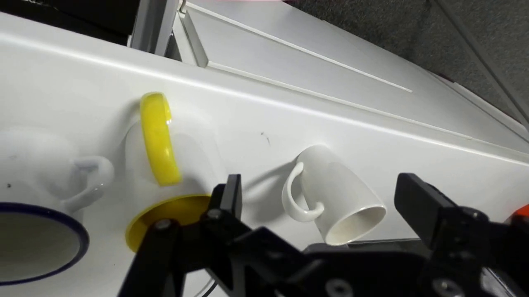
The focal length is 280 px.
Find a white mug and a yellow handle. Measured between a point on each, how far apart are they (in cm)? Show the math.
White mug: at (346, 213), depth ≈ 26.7 cm
Yellow handle: at (155, 111), depth ≈ 18.1 cm
Difference across the image ≈ 17.1 cm
Depth difference = 26.7 - 18.1 = 8.6 cm
Straight-line distance = √(difference across the image² + depth difference²) = √(17.1² + 8.6²) = 19.1 cm
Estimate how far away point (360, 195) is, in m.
0.277
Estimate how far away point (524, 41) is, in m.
1.770
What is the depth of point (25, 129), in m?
0.213
